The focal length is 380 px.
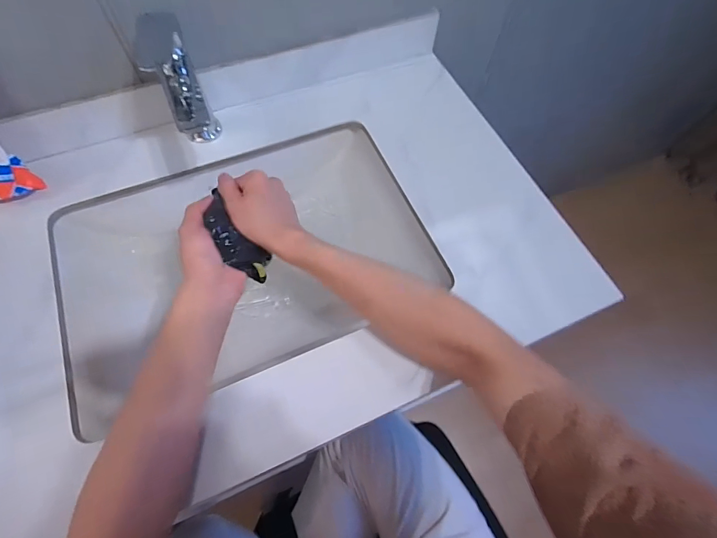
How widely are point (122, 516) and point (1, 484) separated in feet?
0.587

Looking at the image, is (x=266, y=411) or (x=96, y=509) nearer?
(x=96, y=509)

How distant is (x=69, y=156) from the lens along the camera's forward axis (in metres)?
0.526

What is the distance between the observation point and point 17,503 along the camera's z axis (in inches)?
14.67

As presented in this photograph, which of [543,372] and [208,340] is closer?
[543,372]

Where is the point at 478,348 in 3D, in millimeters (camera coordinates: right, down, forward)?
(111, 74, 353)

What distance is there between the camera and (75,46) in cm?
45.9

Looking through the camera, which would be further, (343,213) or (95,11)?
(343,213)

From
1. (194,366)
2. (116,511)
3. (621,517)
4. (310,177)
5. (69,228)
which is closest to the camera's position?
(621,517)

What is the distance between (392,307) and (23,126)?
529 mm

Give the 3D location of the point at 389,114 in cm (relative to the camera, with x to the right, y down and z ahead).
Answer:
(4.9, -24.2, 59.4)

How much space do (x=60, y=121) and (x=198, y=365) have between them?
394 millimetres

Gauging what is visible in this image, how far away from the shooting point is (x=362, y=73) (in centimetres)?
61.0

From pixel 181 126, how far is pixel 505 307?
0.432 meters

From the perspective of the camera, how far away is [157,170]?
1.720 ft

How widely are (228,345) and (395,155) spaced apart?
363 mm

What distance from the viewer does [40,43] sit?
1.472 feet

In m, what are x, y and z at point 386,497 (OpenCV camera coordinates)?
(0.045, 0.364, 0.605)

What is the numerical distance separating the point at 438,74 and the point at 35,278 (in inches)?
25.15

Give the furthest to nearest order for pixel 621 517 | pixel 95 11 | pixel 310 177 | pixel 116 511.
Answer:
1. pixel 310 177
2. pixel 95 11
3. pixel 116 511
4. pixel 621 517

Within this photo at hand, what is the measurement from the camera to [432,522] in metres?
0.588

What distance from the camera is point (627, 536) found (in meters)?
0.215

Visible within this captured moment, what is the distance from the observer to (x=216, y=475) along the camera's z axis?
36.6 cm
